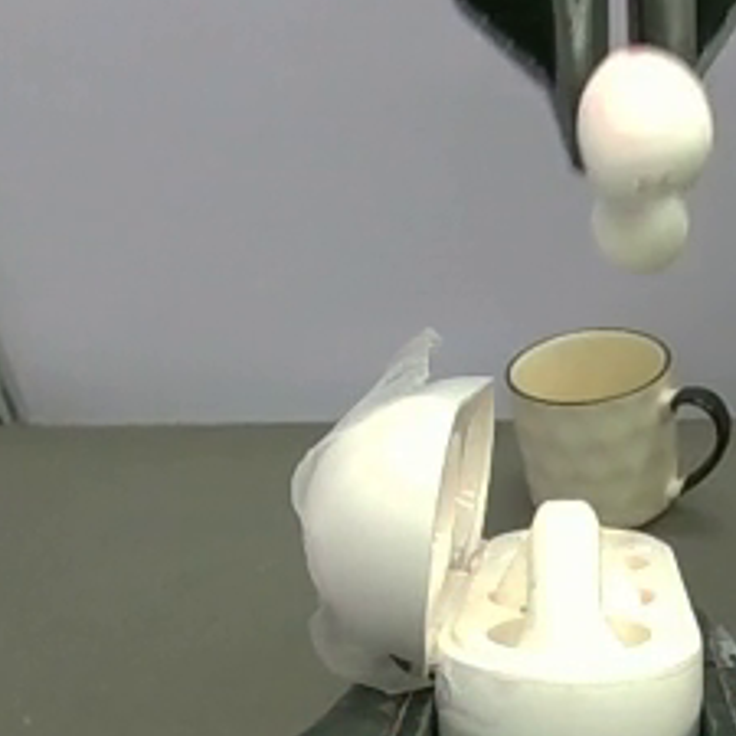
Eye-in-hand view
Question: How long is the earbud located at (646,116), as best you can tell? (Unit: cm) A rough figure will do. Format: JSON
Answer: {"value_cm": 3}

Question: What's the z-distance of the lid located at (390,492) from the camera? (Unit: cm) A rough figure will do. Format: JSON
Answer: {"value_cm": 11}

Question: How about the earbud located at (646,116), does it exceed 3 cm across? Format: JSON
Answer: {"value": false}

